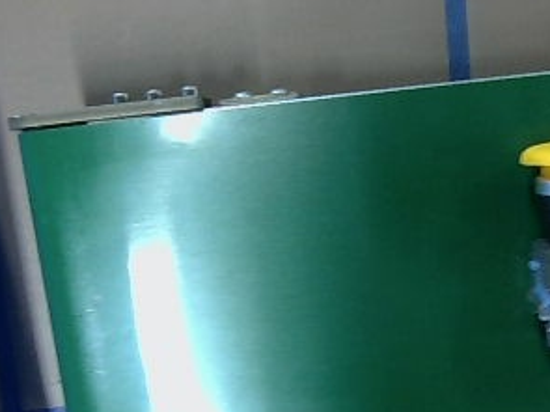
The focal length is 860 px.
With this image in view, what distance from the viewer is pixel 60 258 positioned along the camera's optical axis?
366 mm

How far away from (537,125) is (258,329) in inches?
5.57

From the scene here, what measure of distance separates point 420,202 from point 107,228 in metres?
0.129

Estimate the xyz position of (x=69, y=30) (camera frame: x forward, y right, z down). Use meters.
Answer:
(0.428, -0.096, -0.082)

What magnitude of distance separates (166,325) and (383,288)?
0.092m

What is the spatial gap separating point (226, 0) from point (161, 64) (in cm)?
4.3

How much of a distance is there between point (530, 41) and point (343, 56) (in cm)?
8.8

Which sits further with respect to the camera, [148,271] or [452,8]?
[452,8]

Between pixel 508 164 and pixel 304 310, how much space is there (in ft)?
0.337

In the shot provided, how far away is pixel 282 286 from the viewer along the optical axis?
0.360 meters

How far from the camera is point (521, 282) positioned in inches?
13.77

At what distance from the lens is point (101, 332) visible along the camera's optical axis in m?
0.367

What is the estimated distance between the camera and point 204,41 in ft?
1.384

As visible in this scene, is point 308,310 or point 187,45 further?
point 187,45

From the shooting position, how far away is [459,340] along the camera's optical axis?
354mm

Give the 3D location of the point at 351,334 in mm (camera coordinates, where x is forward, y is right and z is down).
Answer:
(358, 32, 54)

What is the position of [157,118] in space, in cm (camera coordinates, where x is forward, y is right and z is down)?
(35.7, -4.7, -3.5)

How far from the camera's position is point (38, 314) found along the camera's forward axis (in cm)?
44.1

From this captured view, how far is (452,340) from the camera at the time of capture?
0.354 m

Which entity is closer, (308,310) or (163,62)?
(308,310)

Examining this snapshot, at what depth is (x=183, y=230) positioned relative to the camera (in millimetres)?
361
